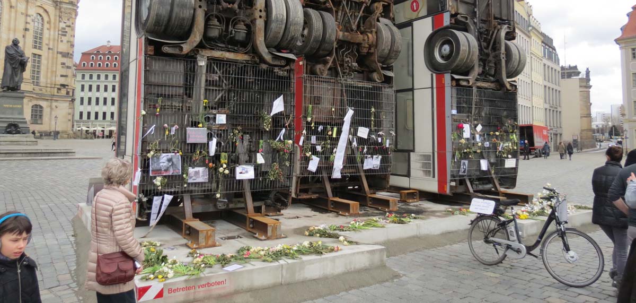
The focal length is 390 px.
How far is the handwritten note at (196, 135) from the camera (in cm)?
568.4
